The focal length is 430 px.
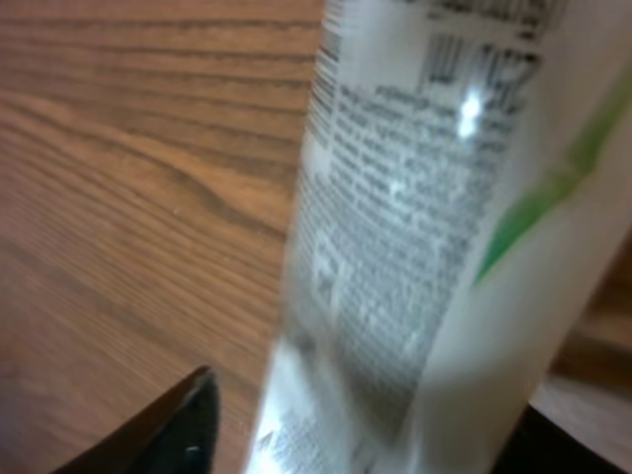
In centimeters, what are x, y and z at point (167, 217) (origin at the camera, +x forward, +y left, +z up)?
(14.2, 4.8, 0.6)

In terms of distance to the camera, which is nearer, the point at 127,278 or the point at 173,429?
the point at 173,429

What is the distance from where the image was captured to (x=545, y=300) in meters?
0.08

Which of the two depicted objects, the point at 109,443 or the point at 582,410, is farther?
the point at 582,410

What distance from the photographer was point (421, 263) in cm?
8.8

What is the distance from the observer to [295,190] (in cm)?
11.3

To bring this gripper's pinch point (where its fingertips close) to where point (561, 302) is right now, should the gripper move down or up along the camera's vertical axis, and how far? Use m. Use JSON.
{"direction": "up", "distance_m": 0.021}

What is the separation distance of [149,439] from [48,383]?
215mm

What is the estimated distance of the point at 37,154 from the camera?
0.17 metres

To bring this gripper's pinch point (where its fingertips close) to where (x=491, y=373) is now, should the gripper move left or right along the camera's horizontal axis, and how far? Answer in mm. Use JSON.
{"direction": "right", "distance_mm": 31}

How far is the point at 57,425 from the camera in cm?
25.0

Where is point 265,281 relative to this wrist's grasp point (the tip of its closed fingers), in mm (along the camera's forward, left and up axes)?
(34, 20, 21)

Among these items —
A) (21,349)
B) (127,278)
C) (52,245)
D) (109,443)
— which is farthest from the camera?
(21,349)

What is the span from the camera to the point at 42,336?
222 mm

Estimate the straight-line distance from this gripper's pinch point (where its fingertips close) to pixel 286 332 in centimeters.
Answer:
3.8

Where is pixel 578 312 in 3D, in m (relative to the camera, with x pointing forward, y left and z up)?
(0.085, -0.054, -0.016)

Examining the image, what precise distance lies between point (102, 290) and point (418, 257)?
142 millimetres

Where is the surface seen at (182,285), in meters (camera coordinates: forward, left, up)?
(0.150, 0.046, -0.017)

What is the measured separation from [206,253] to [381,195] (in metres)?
0.07

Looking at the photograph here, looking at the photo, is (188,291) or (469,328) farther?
(188,291)

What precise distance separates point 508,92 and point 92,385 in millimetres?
220

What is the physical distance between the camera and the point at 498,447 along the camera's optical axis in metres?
0.07

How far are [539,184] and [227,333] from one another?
108mm

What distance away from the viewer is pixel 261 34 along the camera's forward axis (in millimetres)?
104

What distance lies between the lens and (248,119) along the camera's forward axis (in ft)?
0.37

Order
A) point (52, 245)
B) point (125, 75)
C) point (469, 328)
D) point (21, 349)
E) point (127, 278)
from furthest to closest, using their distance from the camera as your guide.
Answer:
1. point (21, 349)
2. point (52, 245)
3. point (127, 278)
4. point (125, 75)
5. point (469, 328)
